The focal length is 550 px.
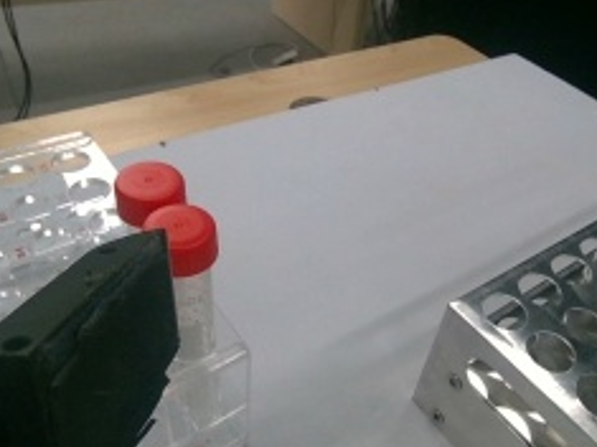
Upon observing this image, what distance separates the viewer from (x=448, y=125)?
18.13 inches

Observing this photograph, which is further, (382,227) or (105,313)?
(382,227)

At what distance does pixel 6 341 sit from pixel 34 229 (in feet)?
0.61

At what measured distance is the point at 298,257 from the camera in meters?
0.33

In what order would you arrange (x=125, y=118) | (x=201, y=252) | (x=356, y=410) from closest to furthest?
(x=201, y=252) < (x=356, y=410) < (x=125, y=118)

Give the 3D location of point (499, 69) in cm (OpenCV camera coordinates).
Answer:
(20.6, -15.7, 55.2)

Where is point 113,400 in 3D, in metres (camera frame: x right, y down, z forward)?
(-0.025, 0.024, 0.077)

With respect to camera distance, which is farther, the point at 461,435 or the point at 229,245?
the point at 229,245

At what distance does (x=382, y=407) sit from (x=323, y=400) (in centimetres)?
2.8

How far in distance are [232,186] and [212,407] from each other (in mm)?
195

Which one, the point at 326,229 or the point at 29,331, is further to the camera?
the point at 326,229

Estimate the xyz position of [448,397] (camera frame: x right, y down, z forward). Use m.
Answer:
(0.067, 0.078, 0.238)

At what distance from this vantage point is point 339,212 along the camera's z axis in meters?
0.37

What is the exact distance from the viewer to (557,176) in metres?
0.42

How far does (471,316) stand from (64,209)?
176 mm

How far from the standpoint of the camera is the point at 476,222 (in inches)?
14.51

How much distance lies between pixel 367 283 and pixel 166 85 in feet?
5.44

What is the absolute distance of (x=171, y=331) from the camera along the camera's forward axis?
0.10 m

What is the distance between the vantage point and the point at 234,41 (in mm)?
2137

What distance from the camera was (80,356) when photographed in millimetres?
70

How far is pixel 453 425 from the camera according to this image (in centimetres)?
24.1

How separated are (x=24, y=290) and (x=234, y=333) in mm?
80

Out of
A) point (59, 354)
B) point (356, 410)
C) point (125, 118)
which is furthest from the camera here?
point (125, 118)
